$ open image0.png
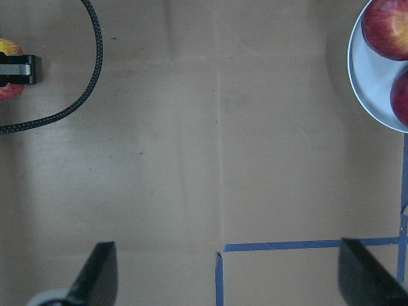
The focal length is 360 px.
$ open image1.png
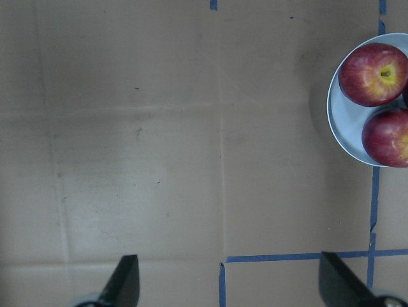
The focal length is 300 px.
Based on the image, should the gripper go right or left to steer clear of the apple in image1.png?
Left.

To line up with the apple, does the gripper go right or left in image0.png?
Right.

